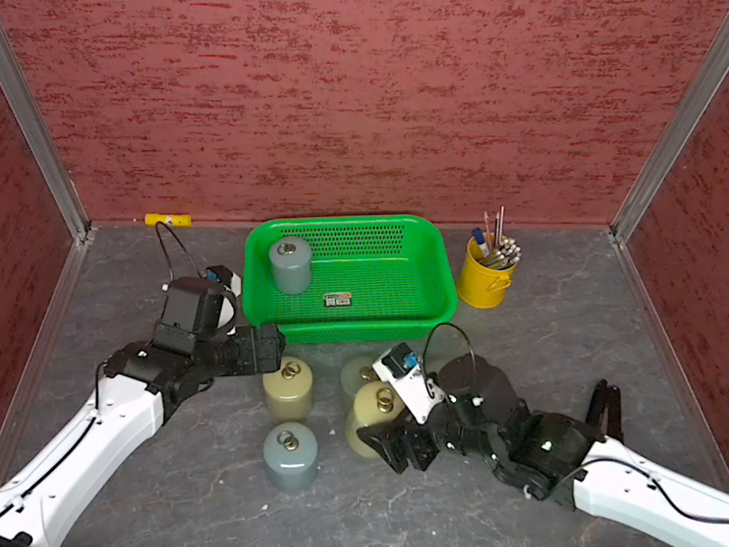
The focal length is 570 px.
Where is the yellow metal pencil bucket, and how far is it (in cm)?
(483, 286), 104.8 cm
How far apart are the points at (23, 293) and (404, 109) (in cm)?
78.2
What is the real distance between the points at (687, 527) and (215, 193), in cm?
99.2
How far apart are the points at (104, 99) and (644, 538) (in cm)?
114.1
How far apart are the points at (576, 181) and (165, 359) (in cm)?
95.5
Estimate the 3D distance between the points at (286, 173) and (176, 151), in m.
0.22
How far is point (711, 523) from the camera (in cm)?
46.6
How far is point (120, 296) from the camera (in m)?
1.12
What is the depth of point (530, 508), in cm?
86.3
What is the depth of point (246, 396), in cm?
97.6
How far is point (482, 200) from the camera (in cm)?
122.7
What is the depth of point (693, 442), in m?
0.95
